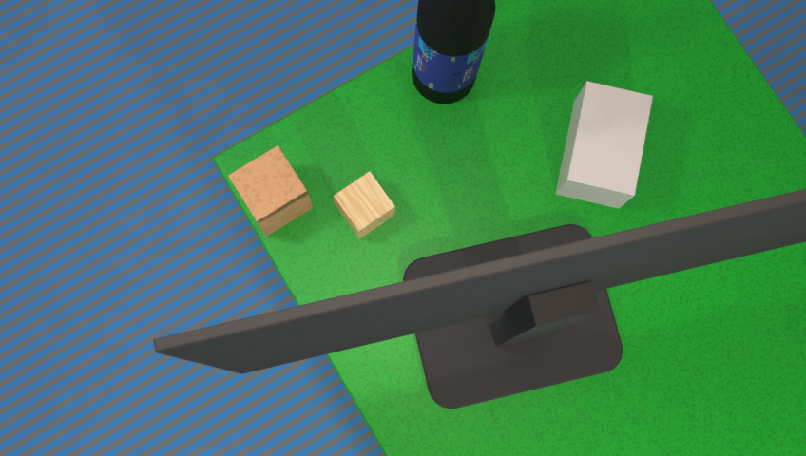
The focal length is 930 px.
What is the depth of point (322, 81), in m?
1.732
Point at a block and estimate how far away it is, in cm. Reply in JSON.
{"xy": [364, 204], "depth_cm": 101.5}
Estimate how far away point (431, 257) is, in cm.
104.5
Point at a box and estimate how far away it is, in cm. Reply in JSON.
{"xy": [604, 144], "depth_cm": 101.3}
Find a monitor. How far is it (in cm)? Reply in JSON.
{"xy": [496, 288], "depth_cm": 65.3}
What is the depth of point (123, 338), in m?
1.634
